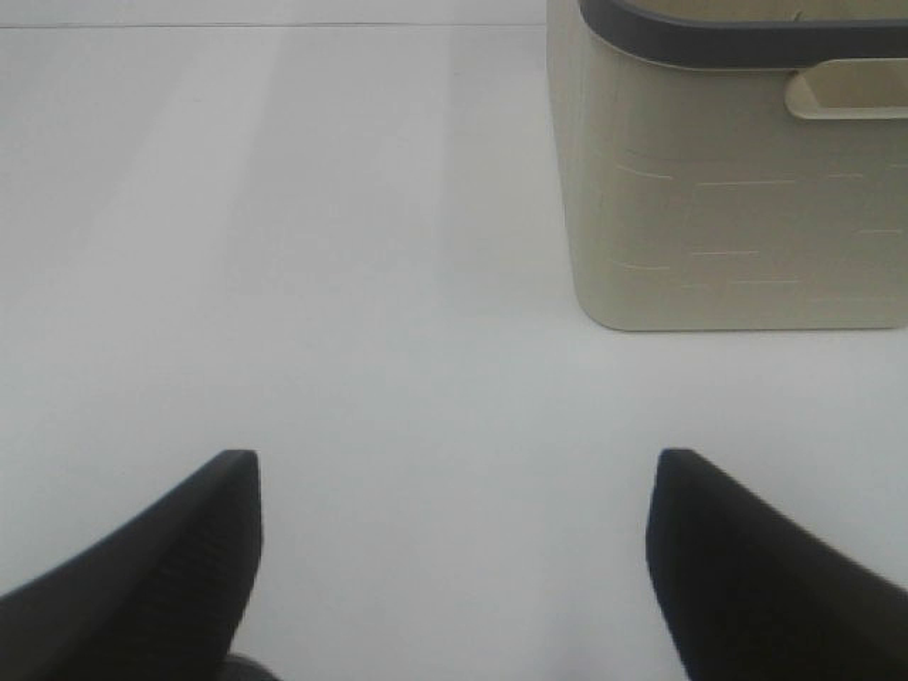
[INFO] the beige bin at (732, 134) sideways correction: 116 mm to the right
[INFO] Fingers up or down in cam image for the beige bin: up
